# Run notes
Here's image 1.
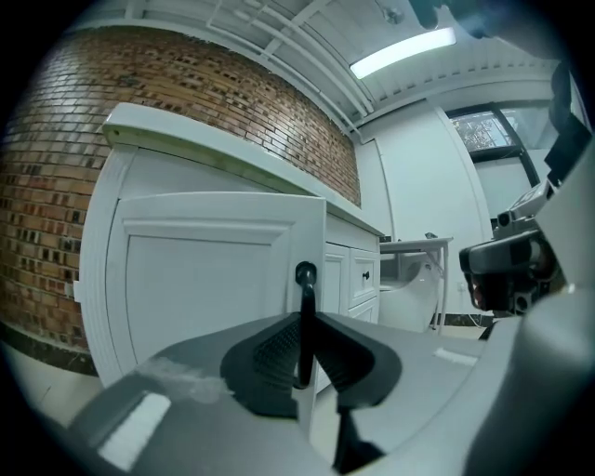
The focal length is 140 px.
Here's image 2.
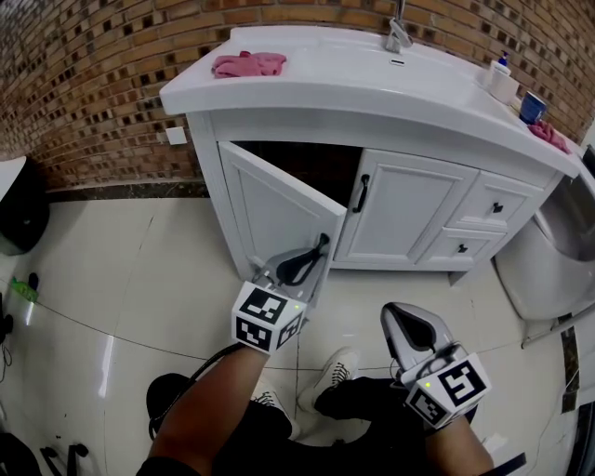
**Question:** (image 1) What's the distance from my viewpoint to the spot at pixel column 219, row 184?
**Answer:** ~0.7ft

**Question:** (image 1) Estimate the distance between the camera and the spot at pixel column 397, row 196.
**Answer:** ~4.4ft

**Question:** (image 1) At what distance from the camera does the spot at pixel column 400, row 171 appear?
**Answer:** ~4.4ft

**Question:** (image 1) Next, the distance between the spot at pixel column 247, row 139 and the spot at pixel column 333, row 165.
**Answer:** ~3.0ft

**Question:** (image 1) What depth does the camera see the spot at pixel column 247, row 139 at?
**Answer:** ~2.4ft

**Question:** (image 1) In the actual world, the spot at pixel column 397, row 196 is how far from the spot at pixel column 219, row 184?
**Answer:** ~5.6ft

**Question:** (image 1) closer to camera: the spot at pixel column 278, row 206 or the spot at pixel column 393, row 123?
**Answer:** the spot at pixel column 278, row 206

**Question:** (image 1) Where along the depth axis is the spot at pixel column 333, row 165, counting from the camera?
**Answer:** ~4.4ft

